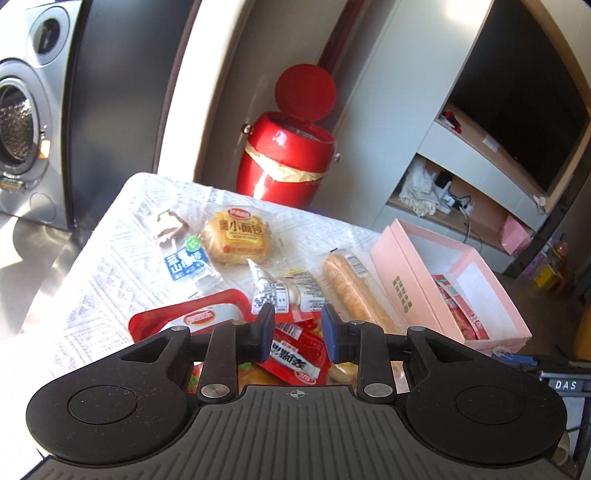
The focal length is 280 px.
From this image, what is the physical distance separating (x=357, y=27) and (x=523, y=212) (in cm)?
181.1

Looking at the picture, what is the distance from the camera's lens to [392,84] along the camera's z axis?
1022 millimetres

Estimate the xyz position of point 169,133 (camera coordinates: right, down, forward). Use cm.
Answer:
(-28.5, -24.8, 54.3)

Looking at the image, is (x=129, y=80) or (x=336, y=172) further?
(x=336, y=172)

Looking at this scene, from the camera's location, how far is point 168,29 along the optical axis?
0.443m

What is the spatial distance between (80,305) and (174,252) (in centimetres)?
10.0

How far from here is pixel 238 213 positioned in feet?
0.911

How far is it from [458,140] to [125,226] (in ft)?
5.028

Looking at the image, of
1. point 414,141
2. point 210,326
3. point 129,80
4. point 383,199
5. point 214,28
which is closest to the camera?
point 210,326

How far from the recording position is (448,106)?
124.4cm

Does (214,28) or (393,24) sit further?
(393,24)

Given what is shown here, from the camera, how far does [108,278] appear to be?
0.198 m

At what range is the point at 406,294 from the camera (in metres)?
0.292

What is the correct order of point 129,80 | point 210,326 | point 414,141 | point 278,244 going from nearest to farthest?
point 210,326 → point 278,244 → point 129,80 → point 414,141

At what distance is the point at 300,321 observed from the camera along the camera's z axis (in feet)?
0.690

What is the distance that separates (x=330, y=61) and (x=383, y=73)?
33.9cm

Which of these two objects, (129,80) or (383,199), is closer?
(129,80)

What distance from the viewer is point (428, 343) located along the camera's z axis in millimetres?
83

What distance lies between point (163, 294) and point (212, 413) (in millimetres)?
188

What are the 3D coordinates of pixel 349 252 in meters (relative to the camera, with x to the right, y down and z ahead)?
(0.059, 0.010, 0.306)

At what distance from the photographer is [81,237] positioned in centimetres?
78.7

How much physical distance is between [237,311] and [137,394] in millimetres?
141

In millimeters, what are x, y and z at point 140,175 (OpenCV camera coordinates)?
(-210, -92, 324)
